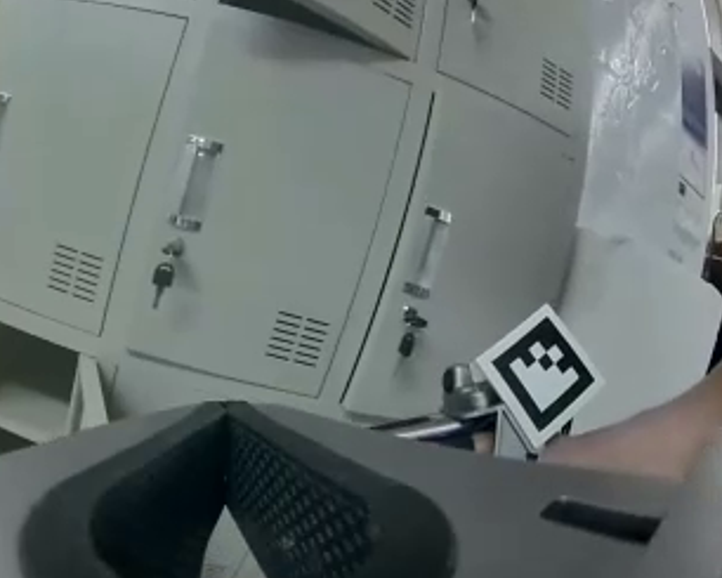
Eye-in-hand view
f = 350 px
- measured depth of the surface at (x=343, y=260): 44.9 centimeters
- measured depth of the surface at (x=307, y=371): 46.5 centimeters
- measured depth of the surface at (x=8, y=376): 46.1 centimeters
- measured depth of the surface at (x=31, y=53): 24.9 centimeters
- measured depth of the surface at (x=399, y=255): 46.5 centimeters
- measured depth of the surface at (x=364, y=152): 42.9 centimeters
